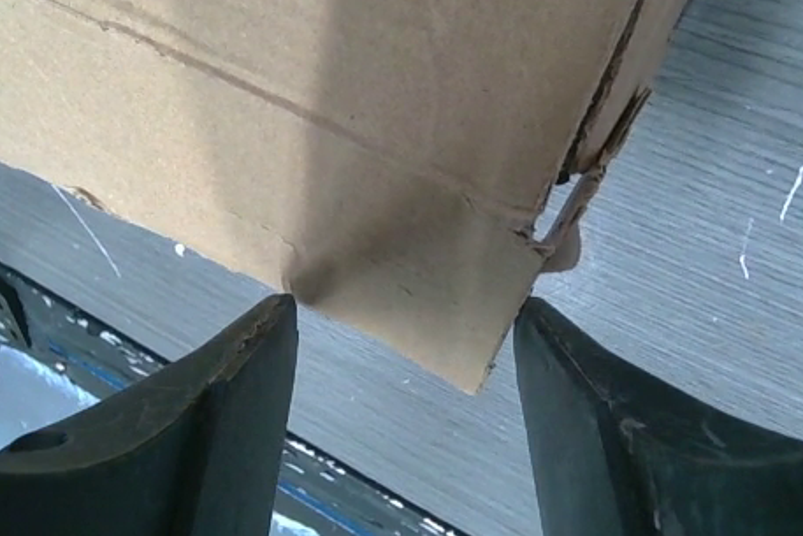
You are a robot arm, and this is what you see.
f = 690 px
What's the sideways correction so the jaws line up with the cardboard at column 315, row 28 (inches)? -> left: 0.5
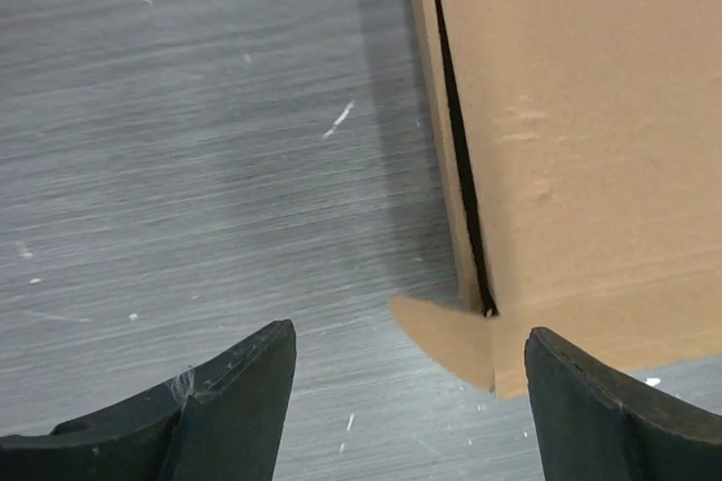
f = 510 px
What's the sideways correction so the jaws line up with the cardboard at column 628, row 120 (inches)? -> right: 3.7
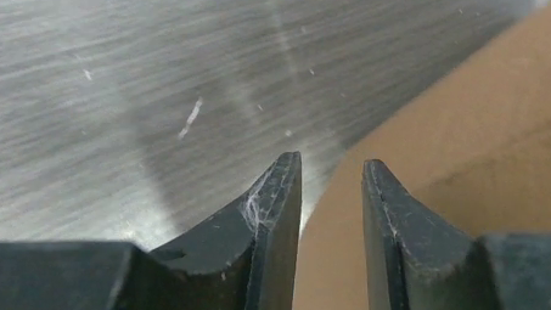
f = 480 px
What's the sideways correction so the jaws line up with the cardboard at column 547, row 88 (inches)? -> right: 2.7
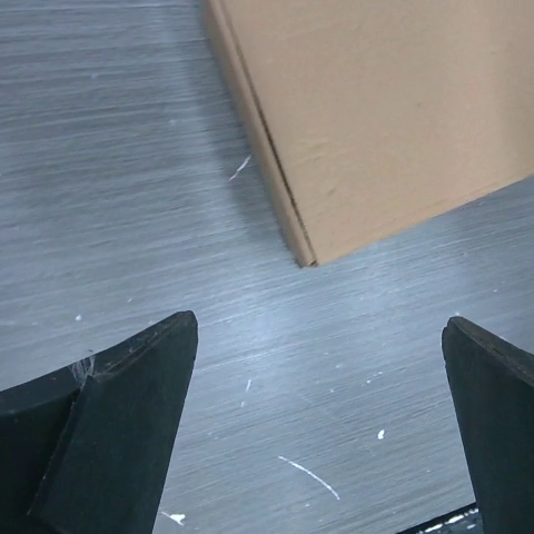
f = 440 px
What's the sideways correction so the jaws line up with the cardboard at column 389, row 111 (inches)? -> right: 1.8
